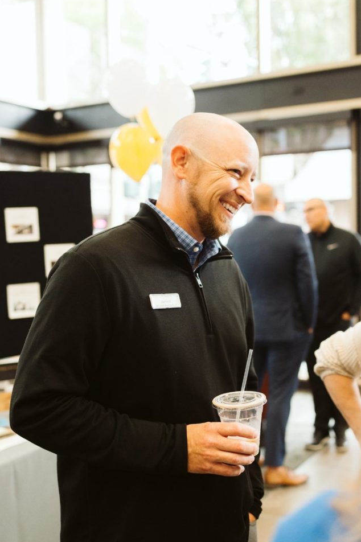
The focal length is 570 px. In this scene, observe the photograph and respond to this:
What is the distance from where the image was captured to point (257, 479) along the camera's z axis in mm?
1426

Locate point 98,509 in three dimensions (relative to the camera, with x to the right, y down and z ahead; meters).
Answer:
(-0.17, 0.48, 1.16)

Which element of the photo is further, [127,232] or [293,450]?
[293,450]

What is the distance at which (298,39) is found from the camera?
19.3 feet

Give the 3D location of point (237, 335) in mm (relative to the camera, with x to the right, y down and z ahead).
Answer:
(138, 154, 1367)

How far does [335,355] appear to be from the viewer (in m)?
1.46

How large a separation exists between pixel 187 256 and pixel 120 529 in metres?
0.58

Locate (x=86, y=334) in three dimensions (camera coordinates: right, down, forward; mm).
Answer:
(-183, 123, 1112)

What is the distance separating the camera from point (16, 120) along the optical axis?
24.0 ft

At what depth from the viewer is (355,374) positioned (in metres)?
1.47

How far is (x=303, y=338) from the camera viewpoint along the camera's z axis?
358 cm

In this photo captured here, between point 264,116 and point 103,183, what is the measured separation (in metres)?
2.44

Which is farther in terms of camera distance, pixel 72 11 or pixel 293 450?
pixel 72 11

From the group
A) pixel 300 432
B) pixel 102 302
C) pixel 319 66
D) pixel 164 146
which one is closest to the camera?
pixel 102 302

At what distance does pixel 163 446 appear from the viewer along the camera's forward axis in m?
1.11

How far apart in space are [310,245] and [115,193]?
11.8ft

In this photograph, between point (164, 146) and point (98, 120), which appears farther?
point (98, 120)

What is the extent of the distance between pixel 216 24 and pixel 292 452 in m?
4.74

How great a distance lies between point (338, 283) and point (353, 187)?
1.75m

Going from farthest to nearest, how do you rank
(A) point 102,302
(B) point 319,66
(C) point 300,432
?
(B) point 319,66 → (C) point 300,432 → (A) point 102,302

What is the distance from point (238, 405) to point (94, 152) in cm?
663

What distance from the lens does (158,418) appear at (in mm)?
1187

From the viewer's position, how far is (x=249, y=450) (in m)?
1.10
